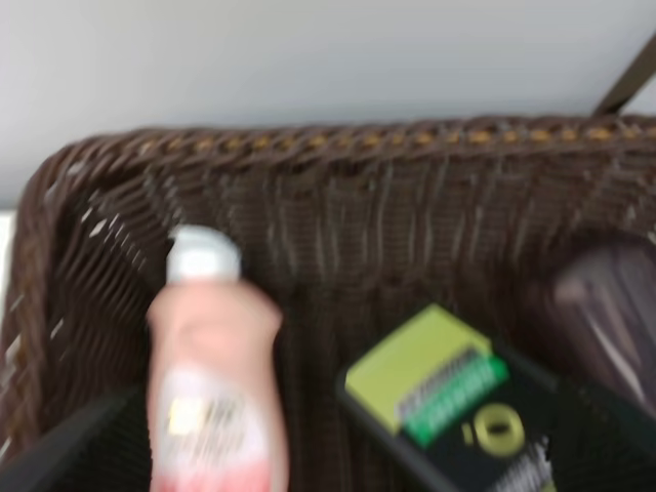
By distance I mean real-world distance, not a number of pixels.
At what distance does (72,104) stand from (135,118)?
1.29 inches

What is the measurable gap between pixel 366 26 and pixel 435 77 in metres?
0.057

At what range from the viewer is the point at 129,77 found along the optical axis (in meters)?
0.326

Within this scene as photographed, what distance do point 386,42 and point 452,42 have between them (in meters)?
0.035

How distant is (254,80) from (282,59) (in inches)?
0.82

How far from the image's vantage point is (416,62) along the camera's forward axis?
1.100ft

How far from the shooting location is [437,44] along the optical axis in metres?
0.325

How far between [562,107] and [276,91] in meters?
0.172

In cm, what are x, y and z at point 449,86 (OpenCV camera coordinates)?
(7.0, -8.7, 35.4)

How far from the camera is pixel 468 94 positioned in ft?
1.184

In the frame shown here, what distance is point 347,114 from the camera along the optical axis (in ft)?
1.198

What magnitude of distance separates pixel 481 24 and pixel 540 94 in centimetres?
7.5

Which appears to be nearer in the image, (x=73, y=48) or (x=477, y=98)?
(x=73, y=48)

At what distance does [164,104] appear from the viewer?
34.5 cm

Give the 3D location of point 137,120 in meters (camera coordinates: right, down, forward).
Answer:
(-0.105, -0.068, 0.352)

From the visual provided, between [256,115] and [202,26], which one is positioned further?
[256,115]

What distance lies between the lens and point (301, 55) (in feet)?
1.067

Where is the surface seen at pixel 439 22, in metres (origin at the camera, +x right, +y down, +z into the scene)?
(0.056, -0.108, 0.310)

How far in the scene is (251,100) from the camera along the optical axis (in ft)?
1.149

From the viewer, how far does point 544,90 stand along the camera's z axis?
1.193 feet
